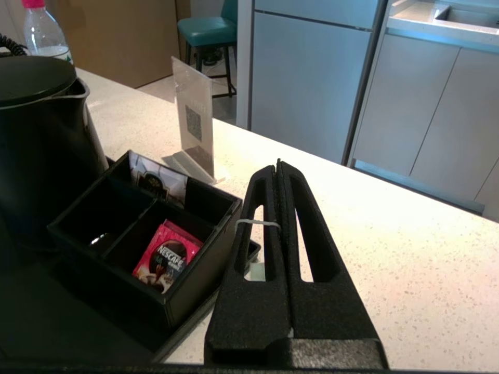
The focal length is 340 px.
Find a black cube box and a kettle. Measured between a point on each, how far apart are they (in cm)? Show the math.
Black cube box: at (103, 230), depth ~ 39.6 cm
Kettle: at (20, 138), depth ~ 30.9 cm
Offset across the image ~ 10.4 cm
Depth offset = 39.6 - 30.9 = 8.7 cm
Distance = sqrt(offset across the image**2 + depth offset**2) = sqrt(10.4**2 + 8.7**2) = 13.6 cm
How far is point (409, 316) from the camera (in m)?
0.336
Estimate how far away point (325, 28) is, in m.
1.395
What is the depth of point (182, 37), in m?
2.896
